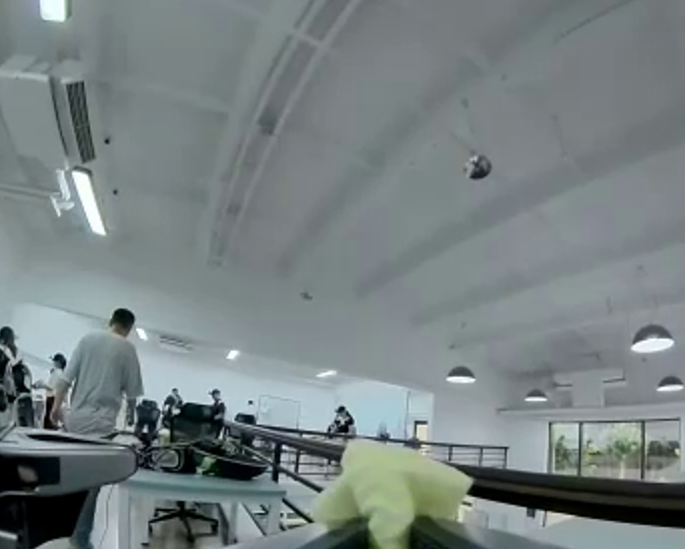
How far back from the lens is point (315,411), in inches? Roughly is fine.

It's about 224 in away.

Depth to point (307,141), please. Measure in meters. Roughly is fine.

Roughly 3.09 m from the viewpoint.

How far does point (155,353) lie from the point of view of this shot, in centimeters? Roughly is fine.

Depth: 546 cm.

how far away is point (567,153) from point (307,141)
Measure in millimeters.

They're about 2489 mm apart.

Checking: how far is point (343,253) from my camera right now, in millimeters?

4667 mm from the camera.

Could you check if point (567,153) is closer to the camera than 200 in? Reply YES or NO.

YES

